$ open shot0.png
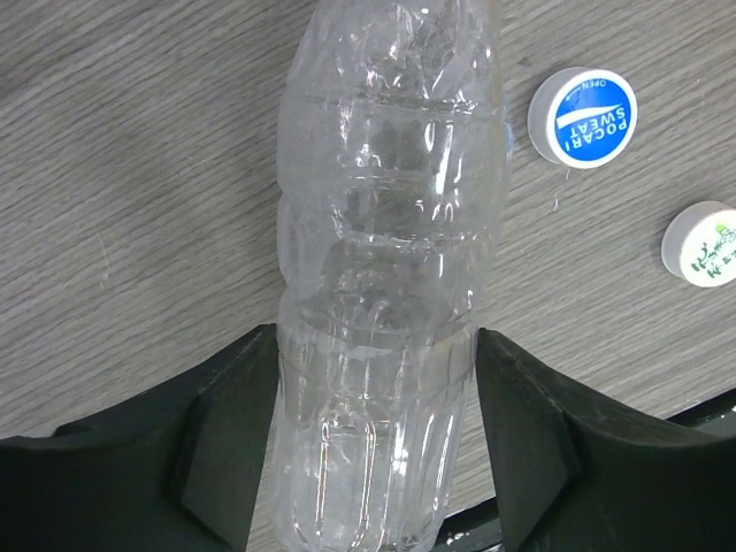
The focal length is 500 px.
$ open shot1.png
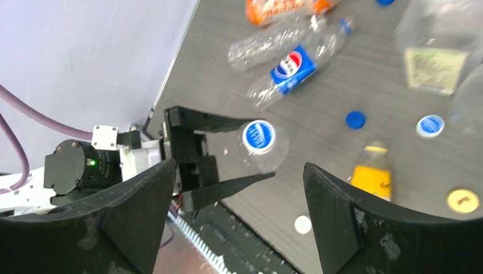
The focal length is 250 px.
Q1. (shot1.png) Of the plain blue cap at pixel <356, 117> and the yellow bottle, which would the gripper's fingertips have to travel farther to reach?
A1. the plain blue cap

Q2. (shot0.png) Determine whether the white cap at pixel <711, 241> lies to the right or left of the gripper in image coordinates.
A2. right

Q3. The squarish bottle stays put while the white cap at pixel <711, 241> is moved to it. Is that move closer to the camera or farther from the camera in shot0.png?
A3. closer

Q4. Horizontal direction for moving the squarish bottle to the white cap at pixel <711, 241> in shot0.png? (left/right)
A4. right

